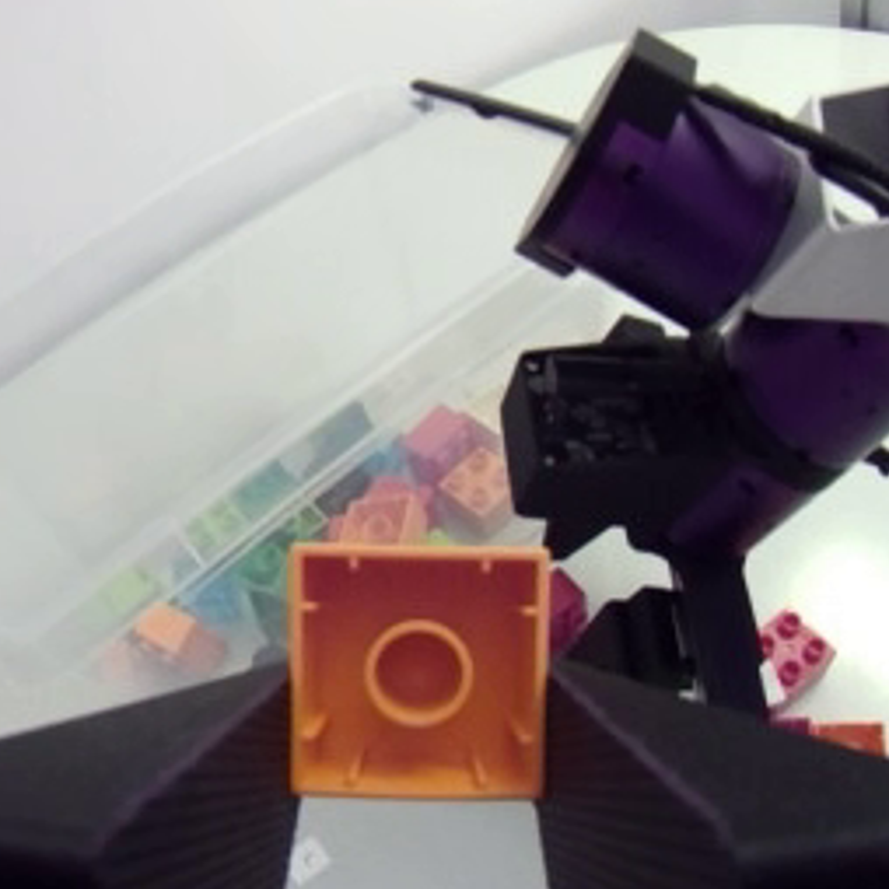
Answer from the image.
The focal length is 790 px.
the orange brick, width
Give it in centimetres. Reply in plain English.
A grasp on the orange brick requires a jaw opening of about 3.2 centimeters.

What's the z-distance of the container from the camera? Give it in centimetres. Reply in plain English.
The distance from the camera to the container comes out to 34.3 centimeters.

